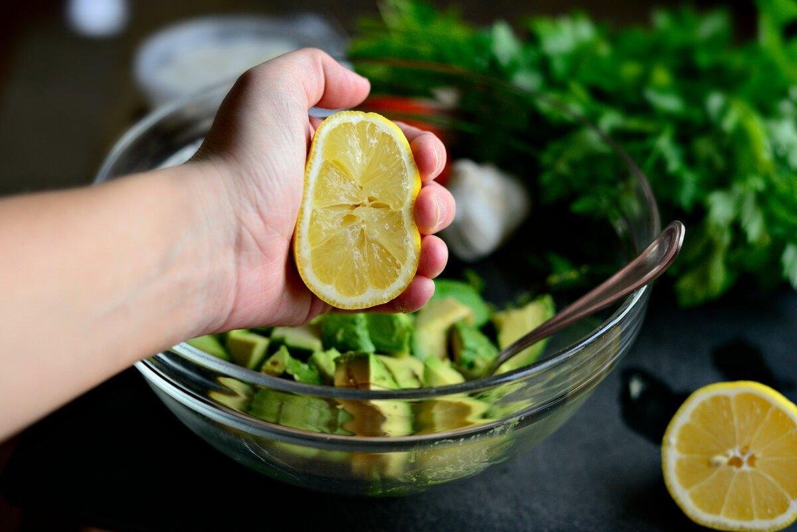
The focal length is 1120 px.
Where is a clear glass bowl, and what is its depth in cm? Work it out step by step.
Pixel: (399, 418)
Edge pixels: (172, 410), (658, 227)
Span in the image = √((658 - 172)² + (410 - 227)²) = 519 px
True span ≈ 20.6 cm
Depth = focal length · true span / span in the image = 1120 · 20.6 / 519 = 44.5 cm
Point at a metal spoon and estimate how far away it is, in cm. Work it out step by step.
Pixel: (607, 289)
Edge pixels: (486, 373), (684, 232)
Span in the image = √((684 - 486)² + (373 - 232)²) = 243 px
True span ≈ 9.9 cm
Depth = focal length · true span / span in the image = 1120 · 9.9 / 243 = 45.6 cm
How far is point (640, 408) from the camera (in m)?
0.533
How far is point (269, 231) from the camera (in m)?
0.442
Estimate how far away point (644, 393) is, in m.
0.542
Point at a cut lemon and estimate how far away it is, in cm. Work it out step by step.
Pixel: (358, 212)
Edge pixels: (354, 308), (362, 112)
Span in the image = √((362 - 354)² + (308 - 112)²) = 196 px
True span ≈ 8.0 cm
Depth = focal length · true span / span in the image = 1120 · 8.0 / 196 = 45.7 cm
